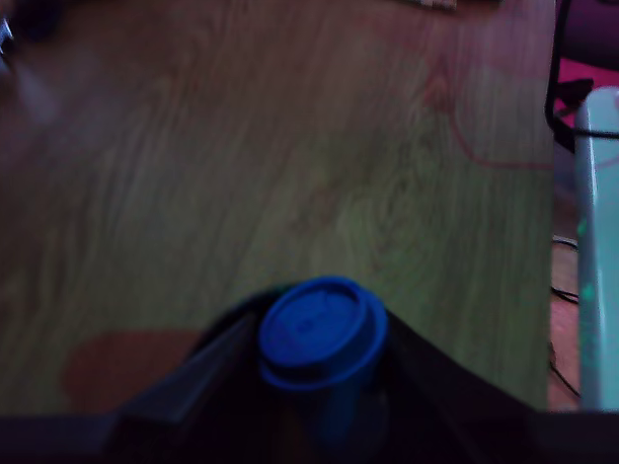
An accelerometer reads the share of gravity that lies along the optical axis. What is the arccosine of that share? 32 degrees.
